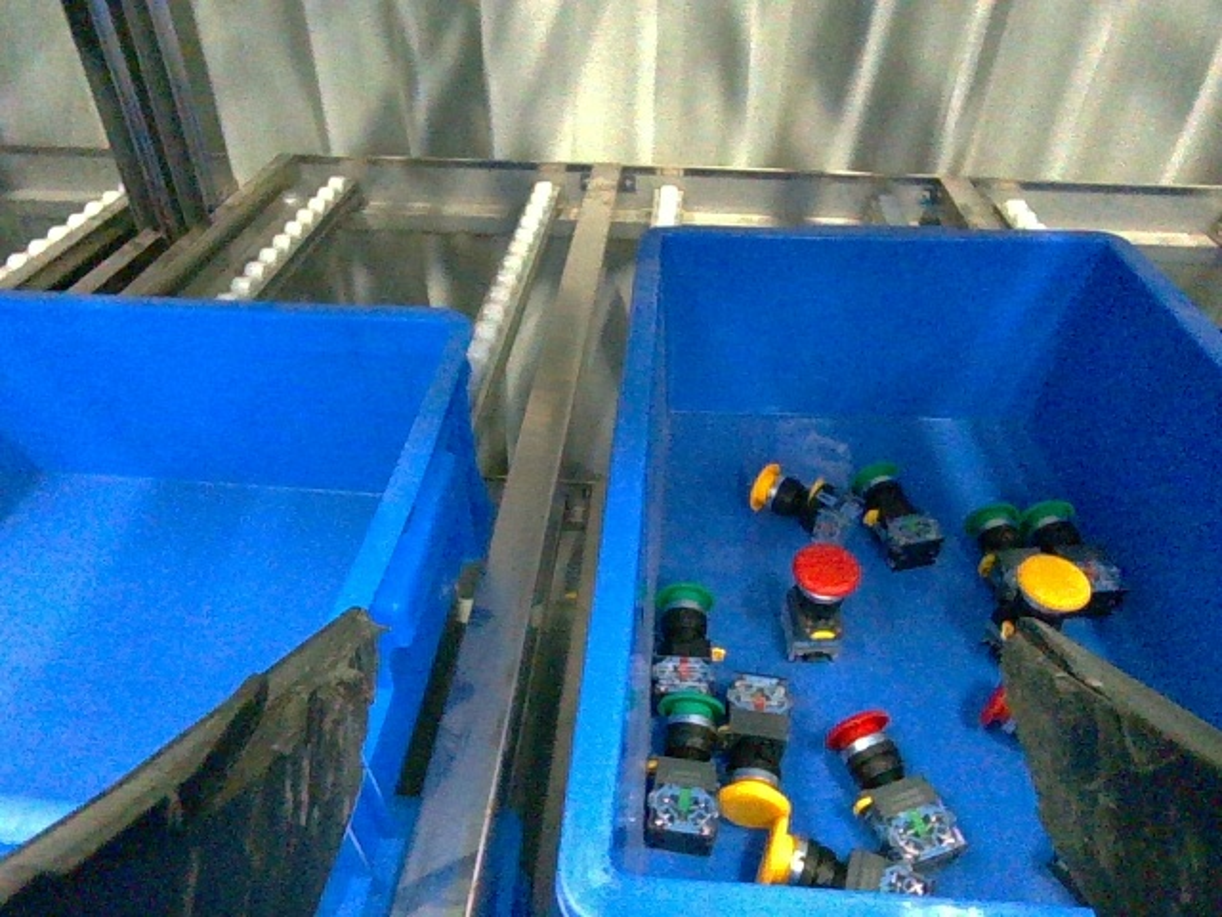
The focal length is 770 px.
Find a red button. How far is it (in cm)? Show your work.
Location: (825, 570)
Endpoints: (793, 574), (860, 574)
Size in the image = 860 - 793 = 67 px
Real size ≈ 4.1 cm
Distance from the camera = focal length · real size / size in the image = 770 · 4.1 / 67 = 47.1 cm
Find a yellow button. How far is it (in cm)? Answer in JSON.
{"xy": [1051, 583], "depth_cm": 46.7}
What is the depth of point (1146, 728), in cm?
7.7
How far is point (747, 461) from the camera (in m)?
0.648
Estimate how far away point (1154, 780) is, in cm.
7.5
